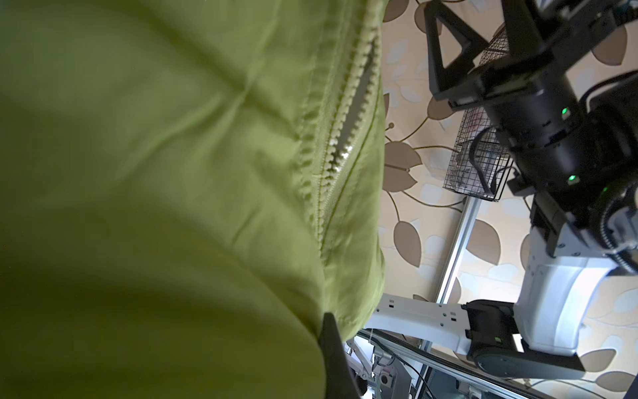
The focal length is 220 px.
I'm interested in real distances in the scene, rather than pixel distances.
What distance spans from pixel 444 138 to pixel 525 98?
0.529 metres

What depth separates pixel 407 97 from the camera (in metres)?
0.691

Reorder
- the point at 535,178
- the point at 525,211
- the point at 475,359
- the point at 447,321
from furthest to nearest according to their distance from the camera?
the point at 525,211 → the point at 447,321 → the point at 475,359 → the point at 535,178

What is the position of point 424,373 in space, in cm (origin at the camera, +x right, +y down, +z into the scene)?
(35.9, 55.0, 75.2)

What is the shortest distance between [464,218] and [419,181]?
0.163 meters

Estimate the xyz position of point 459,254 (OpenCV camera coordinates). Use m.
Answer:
(0.428, 0.156, 0.675)

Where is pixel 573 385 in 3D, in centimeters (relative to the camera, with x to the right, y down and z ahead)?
(76.1, 52.0, 66.4)

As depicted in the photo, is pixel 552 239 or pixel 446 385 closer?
pixel 552 239

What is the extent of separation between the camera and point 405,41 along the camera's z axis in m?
0.671

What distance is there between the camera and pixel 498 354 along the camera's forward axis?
33.2 cm

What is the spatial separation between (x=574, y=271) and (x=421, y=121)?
52.9 cm

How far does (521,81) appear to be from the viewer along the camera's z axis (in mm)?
177

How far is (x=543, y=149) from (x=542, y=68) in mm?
76

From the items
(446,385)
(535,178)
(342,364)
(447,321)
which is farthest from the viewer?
(446,385)

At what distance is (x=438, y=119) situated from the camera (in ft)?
2.209

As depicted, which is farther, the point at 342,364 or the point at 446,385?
the point at 446,385

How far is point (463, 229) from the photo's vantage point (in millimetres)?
663

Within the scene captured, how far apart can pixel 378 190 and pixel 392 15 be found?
0.777 m

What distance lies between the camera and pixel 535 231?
10.29 inches

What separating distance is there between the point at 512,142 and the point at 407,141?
0.510 m

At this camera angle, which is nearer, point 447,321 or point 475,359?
point 475,359

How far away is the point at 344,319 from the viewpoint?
0.115 meters

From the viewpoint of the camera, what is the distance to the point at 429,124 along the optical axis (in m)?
0.683
